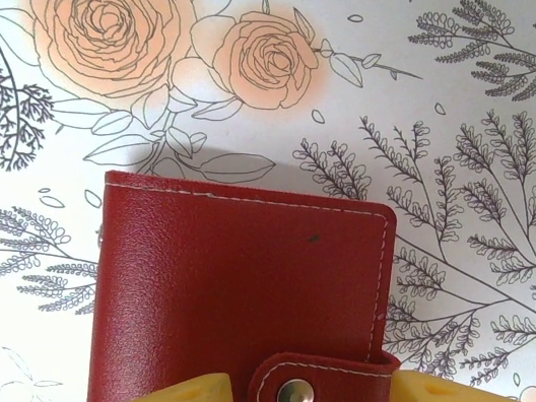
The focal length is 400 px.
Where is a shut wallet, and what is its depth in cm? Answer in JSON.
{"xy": [233, 290], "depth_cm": 9.5}
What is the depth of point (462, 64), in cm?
11.9
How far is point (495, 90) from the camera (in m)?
0.12
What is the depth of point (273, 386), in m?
0.09
